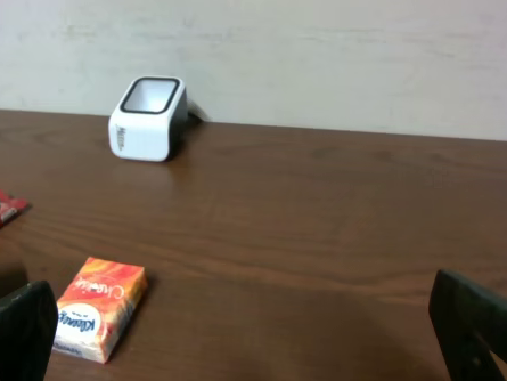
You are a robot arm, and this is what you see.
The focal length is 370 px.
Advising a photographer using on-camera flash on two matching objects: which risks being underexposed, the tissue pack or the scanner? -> the scanner
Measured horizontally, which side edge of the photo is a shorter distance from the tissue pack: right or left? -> left
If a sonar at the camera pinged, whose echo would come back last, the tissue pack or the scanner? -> the scanner
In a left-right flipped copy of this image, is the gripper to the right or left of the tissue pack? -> left
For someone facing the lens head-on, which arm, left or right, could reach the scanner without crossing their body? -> right
